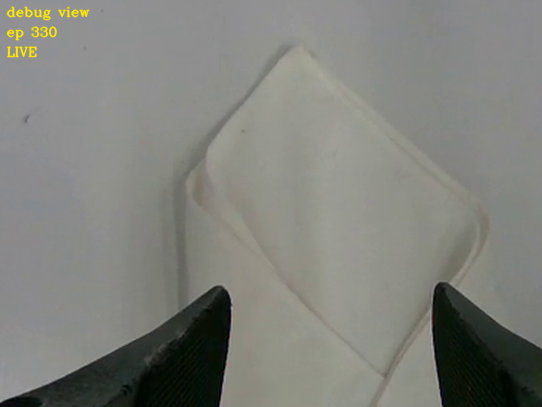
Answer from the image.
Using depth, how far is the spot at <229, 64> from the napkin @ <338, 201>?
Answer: ~12.0 cm.
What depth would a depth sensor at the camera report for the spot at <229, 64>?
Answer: ~39.5 cm.
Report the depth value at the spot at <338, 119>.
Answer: ~41.3 cm.
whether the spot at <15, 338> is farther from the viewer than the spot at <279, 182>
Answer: No.
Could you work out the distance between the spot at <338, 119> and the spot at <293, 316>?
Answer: ~14.5 cm.
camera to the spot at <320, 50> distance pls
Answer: ~42.3 cm.
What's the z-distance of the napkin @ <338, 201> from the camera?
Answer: ~39.9 cm.
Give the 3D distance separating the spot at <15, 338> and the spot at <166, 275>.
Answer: ~8.6 cm.
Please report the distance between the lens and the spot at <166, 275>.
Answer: ~34.9 cm.
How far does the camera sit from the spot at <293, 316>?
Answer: ~36.8 cm.
